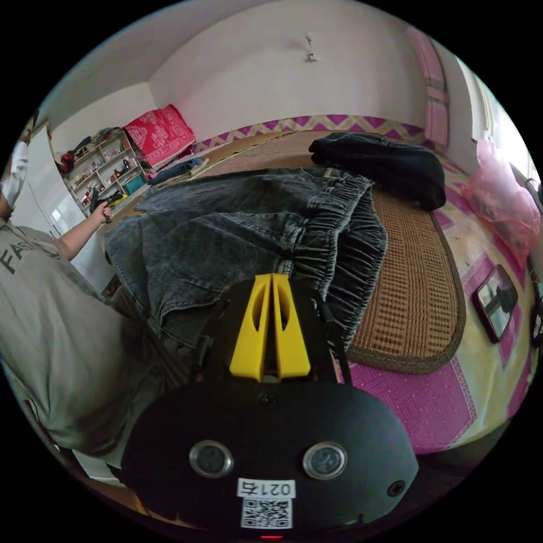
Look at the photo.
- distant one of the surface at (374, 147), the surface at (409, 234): the surface at (374, 147)
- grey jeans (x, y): (243, 226)
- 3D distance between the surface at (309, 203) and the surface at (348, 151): 0.262m
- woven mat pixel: (413, 294)
